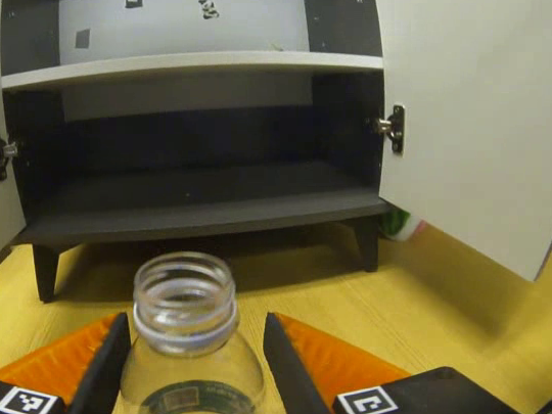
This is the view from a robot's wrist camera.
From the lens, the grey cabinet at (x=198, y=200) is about 16.0 in away.
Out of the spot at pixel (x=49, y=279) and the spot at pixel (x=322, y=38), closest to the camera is the spot at pixel (x=49, y=279).
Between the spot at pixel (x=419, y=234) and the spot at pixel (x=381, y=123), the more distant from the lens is the spot at pixel (x=419, y=234).
